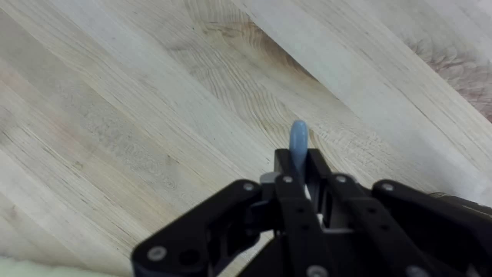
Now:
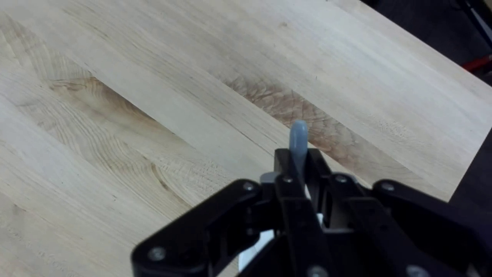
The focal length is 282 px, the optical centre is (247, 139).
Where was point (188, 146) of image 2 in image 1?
[353, 115]
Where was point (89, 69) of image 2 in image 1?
[248, 11]
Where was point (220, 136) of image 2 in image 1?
[390, 107]
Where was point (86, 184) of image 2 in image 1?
[239, 143]
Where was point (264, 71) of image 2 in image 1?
[458, 32]
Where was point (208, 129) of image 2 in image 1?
[378, 98]
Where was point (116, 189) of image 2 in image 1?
[270, 153]
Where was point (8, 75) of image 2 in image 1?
[157, 11]
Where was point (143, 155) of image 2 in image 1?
[302, 120]
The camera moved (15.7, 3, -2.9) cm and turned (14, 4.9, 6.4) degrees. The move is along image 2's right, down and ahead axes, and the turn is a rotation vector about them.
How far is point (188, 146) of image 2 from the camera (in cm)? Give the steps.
In image 1: (353, 115)
Lens distortion: small
Corrected for the turn = (353, 115) rotated by (-14, -4.9, -6.4) degrees = (327, 174)
Shift in x = 327 − 188 = 139 px
Pixels from centre = 327 − 247 = 80 px
Depth = (focal length × move right − pixels from centre × move ahead) / shift = (282 × 15.7 − 80 × (-2.9)) / 139 = (4427.4 − (-232)) / 139 = 4659.4 / 139 = 33.5 cm
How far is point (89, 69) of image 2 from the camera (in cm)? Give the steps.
In image 1: (248, 11)
Lens distortion: small
Corrected for the turn = (248, 11) rotated by (-14, -4.9, -6.4) degrees = (215, 89)
Shift in x = 215 − 89 = 126 px
Pixels from centre = 215 − 247 = -32 px
Depth = (focal length × move right − pixels from centre × move ahead) / shift = (282 × 15.7 − (-32) × (-2.9)) / 126 = (4427.4 − 92.8) / 126 = 4334.6 / 126 = 34.4 cm
